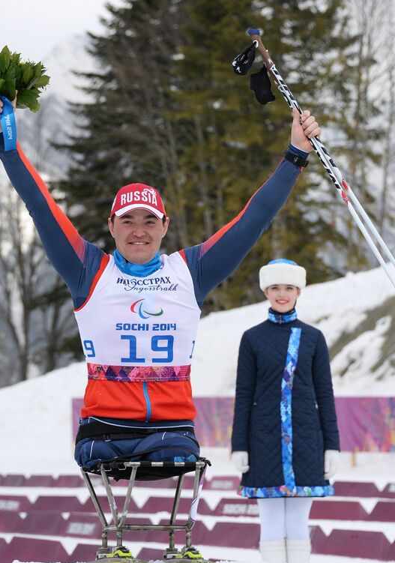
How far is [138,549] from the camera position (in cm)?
1669

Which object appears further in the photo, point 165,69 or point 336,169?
point 165,69

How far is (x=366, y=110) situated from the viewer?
64.2m

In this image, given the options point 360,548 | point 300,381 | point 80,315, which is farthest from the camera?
point 360,548

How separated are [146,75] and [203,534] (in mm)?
54411

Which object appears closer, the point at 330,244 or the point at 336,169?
the point at 336,169

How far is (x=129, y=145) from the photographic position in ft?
246

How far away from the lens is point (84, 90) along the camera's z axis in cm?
7878

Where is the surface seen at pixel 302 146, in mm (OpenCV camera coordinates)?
(363, -467, 7362)

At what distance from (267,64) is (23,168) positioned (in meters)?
1.55

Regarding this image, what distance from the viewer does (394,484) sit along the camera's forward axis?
22.0 m

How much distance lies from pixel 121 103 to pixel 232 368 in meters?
31.7

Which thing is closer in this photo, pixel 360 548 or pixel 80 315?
pixel 80 315

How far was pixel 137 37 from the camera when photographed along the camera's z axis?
2962 inches

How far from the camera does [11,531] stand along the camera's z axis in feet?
67.1

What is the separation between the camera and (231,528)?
17.8m

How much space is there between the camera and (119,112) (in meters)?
74.6

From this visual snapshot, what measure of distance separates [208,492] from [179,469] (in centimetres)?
1913

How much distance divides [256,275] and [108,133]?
8327 mm

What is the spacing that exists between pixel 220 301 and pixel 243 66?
5987 cm

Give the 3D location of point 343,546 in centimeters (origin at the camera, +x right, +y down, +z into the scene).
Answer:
(110, 199, 1597)

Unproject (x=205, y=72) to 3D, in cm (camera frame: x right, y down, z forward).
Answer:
(27, -677, 6879)

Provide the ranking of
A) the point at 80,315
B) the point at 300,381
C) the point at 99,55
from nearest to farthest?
the point at 80,315 < the point at 300,381 < the point at 99,55
